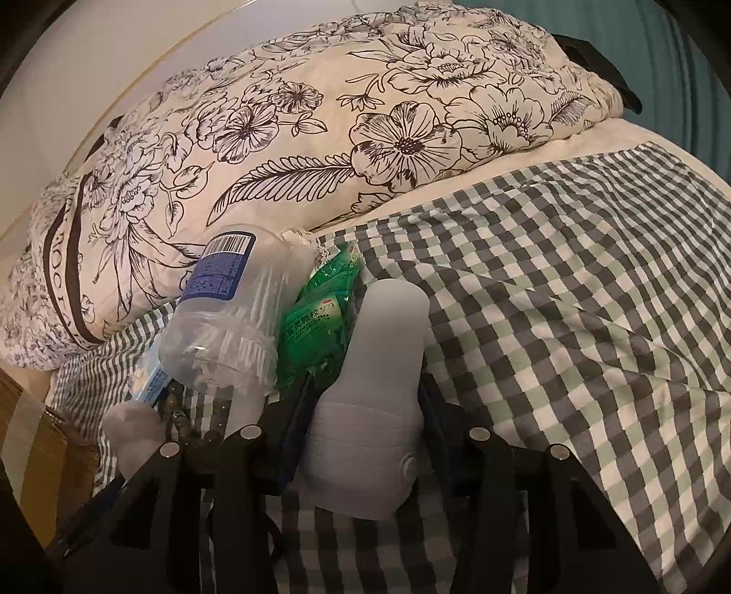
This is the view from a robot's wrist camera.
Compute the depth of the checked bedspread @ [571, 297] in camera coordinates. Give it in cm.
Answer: 11.4 cm
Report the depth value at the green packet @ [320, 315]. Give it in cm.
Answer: 13.3 cm
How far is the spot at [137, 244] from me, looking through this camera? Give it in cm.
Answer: 20.7 cm
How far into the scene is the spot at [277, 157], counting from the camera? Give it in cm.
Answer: 20.1 cm
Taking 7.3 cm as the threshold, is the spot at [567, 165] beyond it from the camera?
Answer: yes
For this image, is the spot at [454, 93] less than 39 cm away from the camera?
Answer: yes
